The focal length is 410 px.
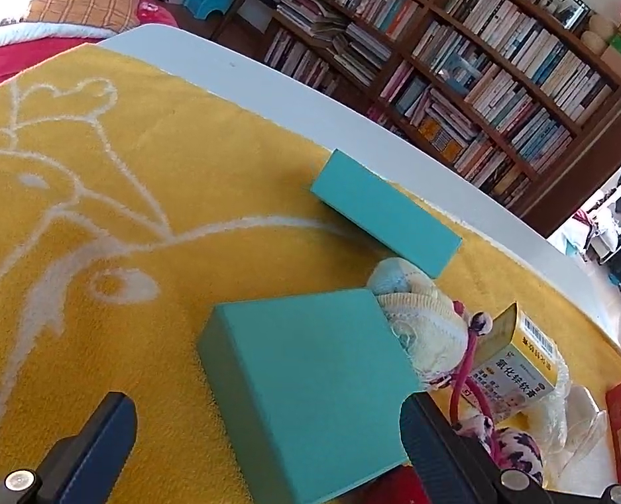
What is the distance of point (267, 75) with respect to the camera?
45.0cm

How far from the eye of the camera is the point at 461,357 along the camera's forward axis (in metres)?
0.196

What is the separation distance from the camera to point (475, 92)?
147.8cm

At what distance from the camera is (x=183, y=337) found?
0.168 metres

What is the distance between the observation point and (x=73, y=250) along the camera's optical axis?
6.57 inches

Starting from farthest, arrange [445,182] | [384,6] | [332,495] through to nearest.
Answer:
1. [384,6]
2. [445,182]
3. [332,495]

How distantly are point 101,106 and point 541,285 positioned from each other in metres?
0.466

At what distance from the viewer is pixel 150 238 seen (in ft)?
0.639

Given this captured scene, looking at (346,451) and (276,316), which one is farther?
(276,316)

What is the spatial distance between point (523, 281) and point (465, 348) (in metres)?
0.247

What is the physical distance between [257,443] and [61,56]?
1.123 feet

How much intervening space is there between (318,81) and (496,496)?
2.131m

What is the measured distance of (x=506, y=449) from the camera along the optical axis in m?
0.170

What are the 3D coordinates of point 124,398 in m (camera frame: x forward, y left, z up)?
(0.099, 0.051, -0.040)

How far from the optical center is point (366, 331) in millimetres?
178

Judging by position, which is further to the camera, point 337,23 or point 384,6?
point 337,23

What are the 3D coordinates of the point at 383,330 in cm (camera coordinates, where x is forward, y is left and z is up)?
(18.3, -3.4, -3.5)

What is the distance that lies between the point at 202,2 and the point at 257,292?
2.834 m

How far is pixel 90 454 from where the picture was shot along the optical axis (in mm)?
75

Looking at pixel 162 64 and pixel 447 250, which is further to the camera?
pixel 162 64

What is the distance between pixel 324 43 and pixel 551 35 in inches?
43.60

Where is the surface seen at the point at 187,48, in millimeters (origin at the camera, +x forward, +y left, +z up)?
(409, 133, 235)

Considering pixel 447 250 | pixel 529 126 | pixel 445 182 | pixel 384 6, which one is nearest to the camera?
pixel 447 250
